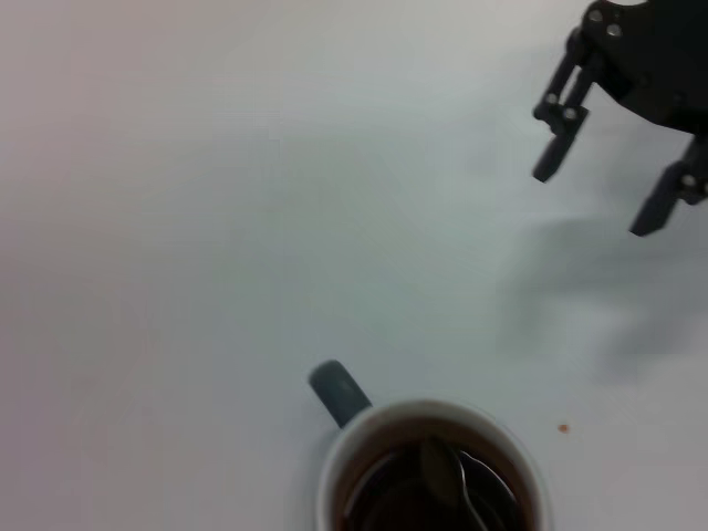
Query: Need depth of the surface at (560, 143) from the camera. Tell me briefly.
Result: Roughly 0.293 m.
Query: Check if the surface at (381, 228) is closer to camera than the surface at (677, 447).
Result: No.
Query: how far away is the surface at (677, 447) from the surface at (467, 292)
Tell me briefly.
Result: Just about 0.121 m.
